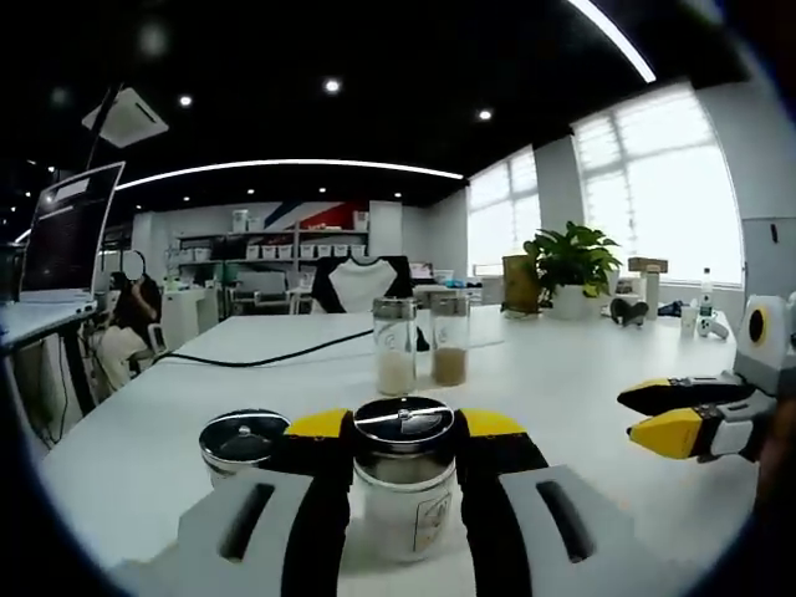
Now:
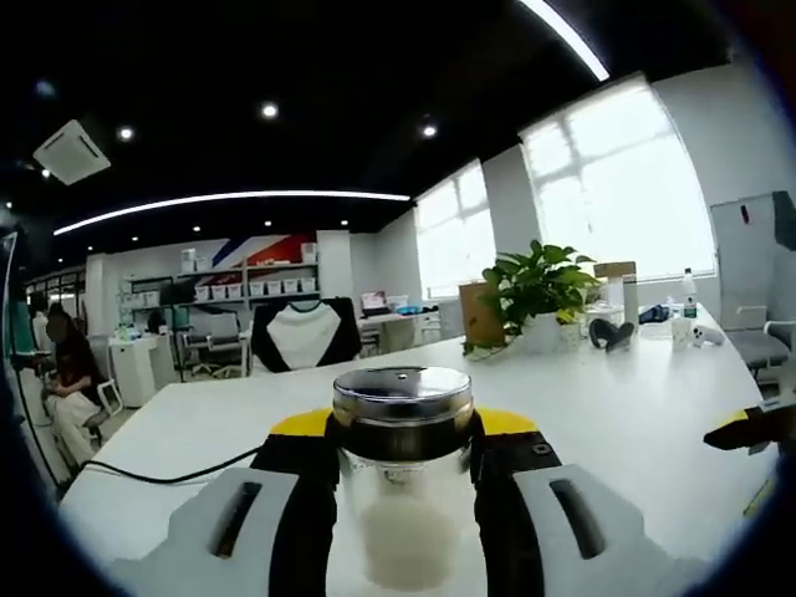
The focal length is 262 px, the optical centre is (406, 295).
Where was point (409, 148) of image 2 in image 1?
[464, 130]
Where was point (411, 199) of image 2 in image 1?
[464, 178]
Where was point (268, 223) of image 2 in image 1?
[322, 189]
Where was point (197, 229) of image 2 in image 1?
[251, 191]
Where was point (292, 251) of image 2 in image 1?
[345, 218]
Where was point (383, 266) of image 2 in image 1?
[432, 240]
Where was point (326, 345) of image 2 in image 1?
[381, 295]
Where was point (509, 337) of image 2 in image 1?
[542, 308]
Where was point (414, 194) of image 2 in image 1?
[468, 174]
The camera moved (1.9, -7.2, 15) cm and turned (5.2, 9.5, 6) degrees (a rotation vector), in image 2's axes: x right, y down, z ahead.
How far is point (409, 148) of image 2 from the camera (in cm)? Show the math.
Match in image 1: (464, 130)
Lens distortion: too large to triangulate
Depth ≈ 309.2 cm
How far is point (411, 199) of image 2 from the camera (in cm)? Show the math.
Match in image 1: (464, 178)
Lens distortion: too large to triangulate
Depth ≈ 436.5 cm
